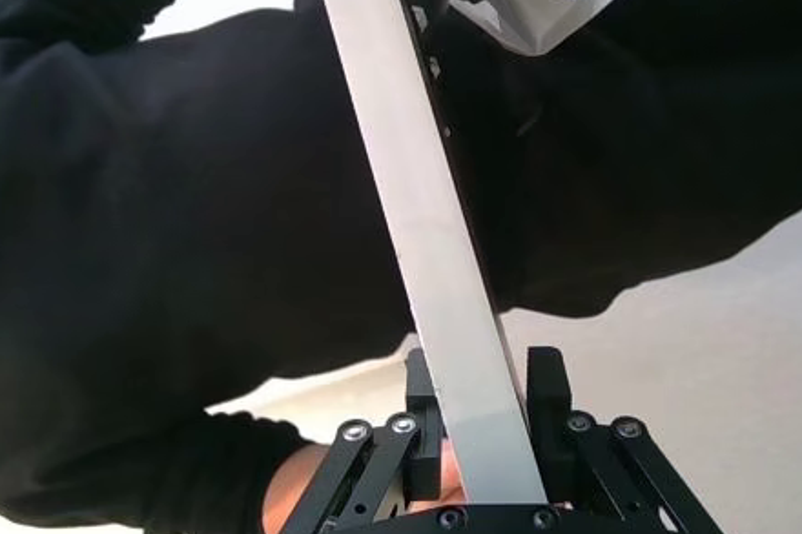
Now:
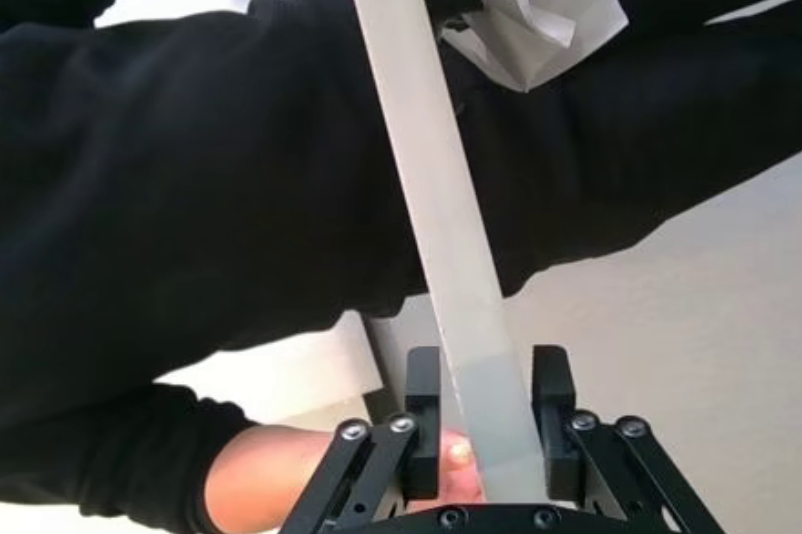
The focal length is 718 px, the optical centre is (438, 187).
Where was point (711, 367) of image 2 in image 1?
[750, 333]
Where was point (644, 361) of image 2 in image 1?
[683, 328]
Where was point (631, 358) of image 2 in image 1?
[670, 324]
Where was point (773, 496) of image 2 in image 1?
out of view
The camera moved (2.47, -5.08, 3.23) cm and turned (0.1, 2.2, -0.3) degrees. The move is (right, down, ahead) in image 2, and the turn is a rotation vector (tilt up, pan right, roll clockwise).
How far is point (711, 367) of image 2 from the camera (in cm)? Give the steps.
Match in image 1: (750, 333)
Lens distortion: small
Without the rotation = (750, 333) rotated by (-0.1, -2.2, 0.3) degrees = (717, 334)
Parallax in y = 334 - 367 = -33 px
Pixels from centre = 334 - 187 = 147 px
Depth = (focal length · move down - pixels from centre · move ahead) / parallax = (718 · (-5.08) - 147 · 3.23) / (-33) = (-3647.44 - 474.81) / (-33) = -4122.25 / (-33) = 124.9 cm
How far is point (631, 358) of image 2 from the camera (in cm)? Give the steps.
Match in image 1: (670, 324)
Lens distortion: small
Without the rotation = (670, 324) rotated by (-0.1, -2.2, 0.3) degrees = (639, 325)
Parallax in y = 325 - 358 = -33 px
Pixels from centre = 325 - 187 = 138 px
Depth = (focal length · move down - pixels from centre · move ahead) / parallax = (718 · (-5.08) - 138 · 3.23) / (-33) = (-3647.44 - 445.74) / (-33) = -4093.18 / (-33) = 124.0 cm
